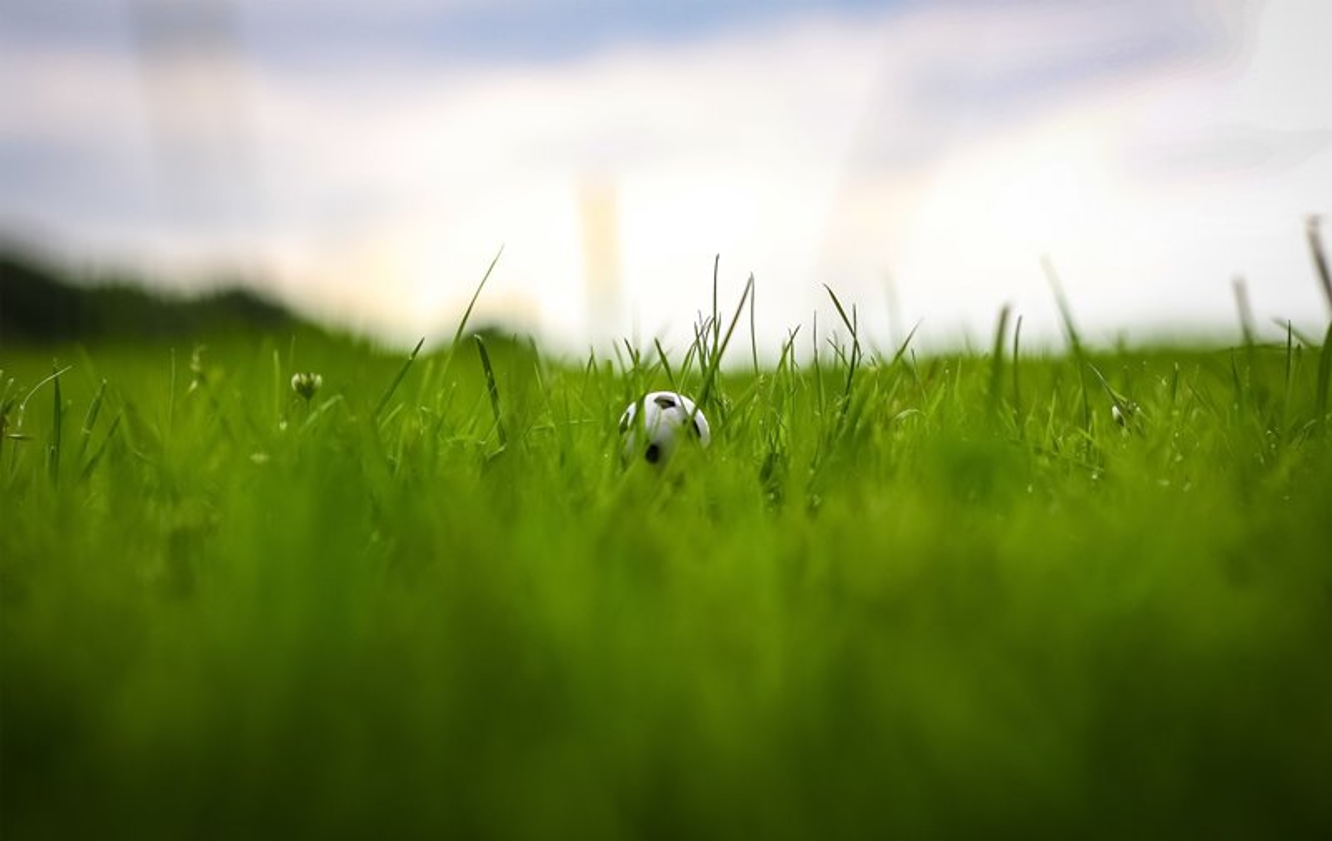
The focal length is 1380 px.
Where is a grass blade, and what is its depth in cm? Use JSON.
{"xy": [55, 430], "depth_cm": 62.5}
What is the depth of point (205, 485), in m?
0.581
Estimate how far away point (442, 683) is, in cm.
39.3
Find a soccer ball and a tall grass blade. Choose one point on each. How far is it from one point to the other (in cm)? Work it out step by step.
Soccer ball: at (661, 427), depth ≈ 60.6 cm
Tall grass blade: at (723, 347), depth ≈ 66.5 cm
Difference in the image plane ≈ 4.8 cm
Depth difference = 66.5 - 60.6 = 5.9 cm
Distance = √(difference in the image plane² + depth difference²) = √(4.8² + 5.9²) = 7.6 cm
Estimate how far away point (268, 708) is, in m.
0.388
